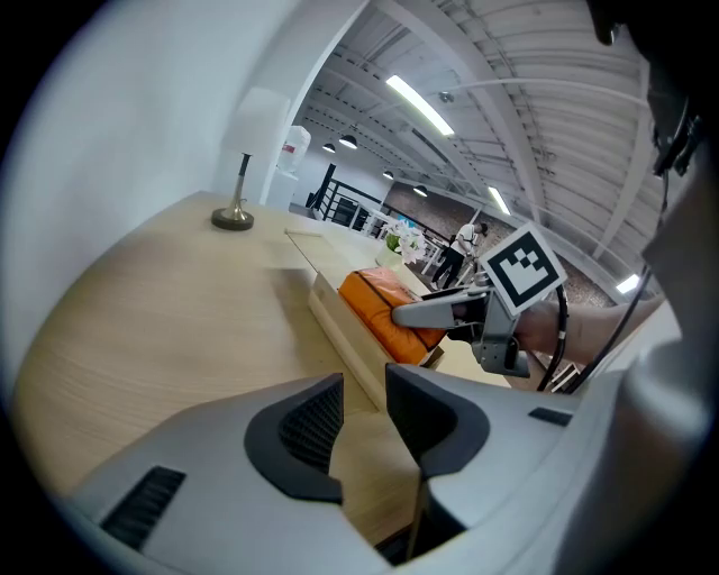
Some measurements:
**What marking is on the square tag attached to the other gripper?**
A black and white blocky marker pattern

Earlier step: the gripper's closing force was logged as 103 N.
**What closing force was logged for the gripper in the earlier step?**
The logged closing force was 103 N.

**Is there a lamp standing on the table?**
Yes, a lamp is standing on the table.

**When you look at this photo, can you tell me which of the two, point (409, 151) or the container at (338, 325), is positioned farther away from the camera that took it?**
As for point (409, 151) and the container at (338, 325), the farther away is point (409, 151).

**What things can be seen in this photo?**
A lamp, a wooden table, an orange object, white flowers, grippers, a person and ceiling lights

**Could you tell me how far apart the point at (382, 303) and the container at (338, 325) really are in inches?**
The actual distance between the point at (382, 303) and the container at (338, 325) is close to 3.1in.

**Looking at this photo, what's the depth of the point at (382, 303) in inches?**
The z-distance from the camera to the point at (382, 303) is 8.5in.

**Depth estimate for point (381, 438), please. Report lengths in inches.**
Seen from the camera, point (381, 438) lies at a depth of 6.8in.

